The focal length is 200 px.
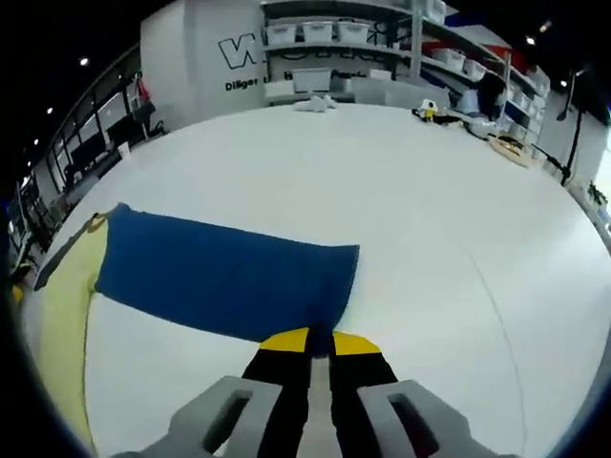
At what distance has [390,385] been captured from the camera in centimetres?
5.5

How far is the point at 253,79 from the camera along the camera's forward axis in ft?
5.886

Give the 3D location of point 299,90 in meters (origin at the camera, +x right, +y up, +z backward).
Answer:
(-0.175, 1.529, -1.668)

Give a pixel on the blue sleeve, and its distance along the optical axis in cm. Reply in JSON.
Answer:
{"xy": [224, 279], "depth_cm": 15.1}

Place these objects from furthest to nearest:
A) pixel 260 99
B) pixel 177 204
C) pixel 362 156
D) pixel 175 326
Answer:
1. pixel 260 99
2. pixel 362 156
3. pixel 177 204
4. pixel 175 326

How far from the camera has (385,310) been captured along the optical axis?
131 mm

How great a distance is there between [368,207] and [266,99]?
1.931 m

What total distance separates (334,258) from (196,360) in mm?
133

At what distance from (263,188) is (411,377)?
25.0 centimetres

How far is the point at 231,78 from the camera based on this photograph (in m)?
1.727

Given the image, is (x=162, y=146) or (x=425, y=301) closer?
(x=425, y=301)

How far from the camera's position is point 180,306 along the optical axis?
13.2 centimetres

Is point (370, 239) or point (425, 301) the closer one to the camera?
point (425, 301)

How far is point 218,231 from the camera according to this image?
0.623 feet

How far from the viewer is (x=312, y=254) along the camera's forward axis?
163 millimetres

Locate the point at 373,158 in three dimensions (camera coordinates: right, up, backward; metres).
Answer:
(0.094, 0.130, -0.304)

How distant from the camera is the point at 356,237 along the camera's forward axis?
0.597 feet

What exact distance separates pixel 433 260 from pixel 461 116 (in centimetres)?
77.0
